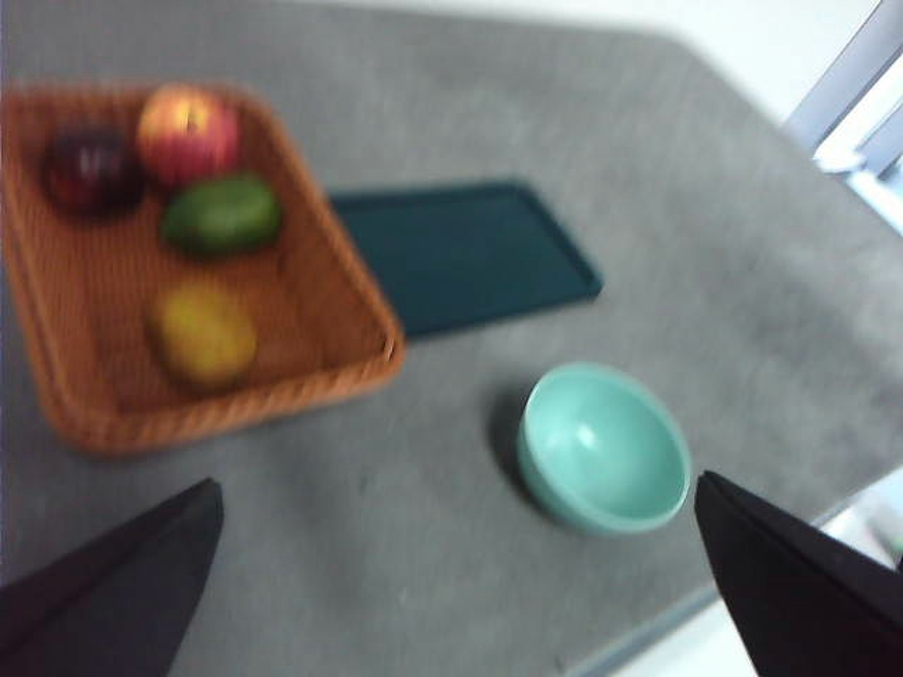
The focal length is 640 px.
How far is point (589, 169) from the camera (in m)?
0.742
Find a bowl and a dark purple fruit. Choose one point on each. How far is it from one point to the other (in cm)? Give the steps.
Bowl: at (603, 457), depth: about 47.3 cm
Dark purple fruit: at (92, 168), depth: about 40.8 cm
Difference in the image plane: about 39.1 cm
Depth difference = 47.3 - 40.8 = 6.5 cm
Straight-line distance = sqrt(difference in the image plane^2 + depth difference^2) = sqrt(39.1^2 + 6.5^2) = 39.6 cm
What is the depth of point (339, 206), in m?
0.552
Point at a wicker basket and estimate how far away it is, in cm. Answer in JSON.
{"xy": [86, 278], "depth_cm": 41.4}
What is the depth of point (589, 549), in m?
0.436
